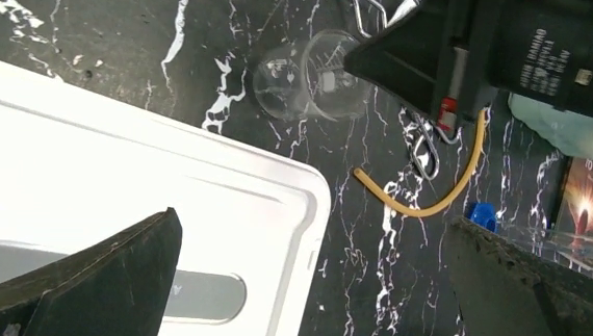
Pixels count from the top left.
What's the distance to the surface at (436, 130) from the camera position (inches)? The camera is 18.0 in from the surface at (436, 130).
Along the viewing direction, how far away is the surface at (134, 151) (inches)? Its depth is about 11.0 in.
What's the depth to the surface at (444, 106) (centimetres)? It's 24.1 cm away.
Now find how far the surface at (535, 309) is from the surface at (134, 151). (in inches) I'd say 9.7 in.
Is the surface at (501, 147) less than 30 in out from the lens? yes
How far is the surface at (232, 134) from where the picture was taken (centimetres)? Roughly 33.0 cm from the viewpoint.
